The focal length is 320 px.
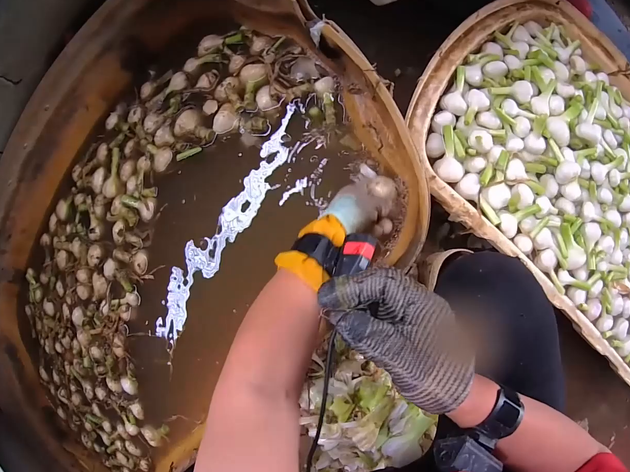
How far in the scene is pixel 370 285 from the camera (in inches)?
8.38

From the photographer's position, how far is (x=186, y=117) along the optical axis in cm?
53.9

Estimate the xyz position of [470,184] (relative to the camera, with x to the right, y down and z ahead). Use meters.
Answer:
(0.263, -0.094, 0.500)

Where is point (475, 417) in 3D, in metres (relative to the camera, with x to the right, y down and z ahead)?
(0.123, 0.148, 0.203)

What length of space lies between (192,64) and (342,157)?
14.91 inches

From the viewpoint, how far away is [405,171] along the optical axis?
0.457 metres

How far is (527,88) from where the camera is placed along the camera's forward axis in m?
0.465

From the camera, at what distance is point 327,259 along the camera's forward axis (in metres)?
0.356

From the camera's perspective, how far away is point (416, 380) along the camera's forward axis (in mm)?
186

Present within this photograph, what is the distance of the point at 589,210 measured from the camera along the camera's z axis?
451 mm

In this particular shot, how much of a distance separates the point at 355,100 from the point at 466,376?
41.4 cm

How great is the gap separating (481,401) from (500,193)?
0.404 meters

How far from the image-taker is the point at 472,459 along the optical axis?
0.602ft

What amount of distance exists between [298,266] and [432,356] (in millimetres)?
182

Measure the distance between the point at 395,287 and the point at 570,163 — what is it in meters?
0.501

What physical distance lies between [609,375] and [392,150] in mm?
1057

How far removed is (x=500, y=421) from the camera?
0.639 ft

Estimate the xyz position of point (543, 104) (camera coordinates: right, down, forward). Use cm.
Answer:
(42.3, -27.6, 46.8)
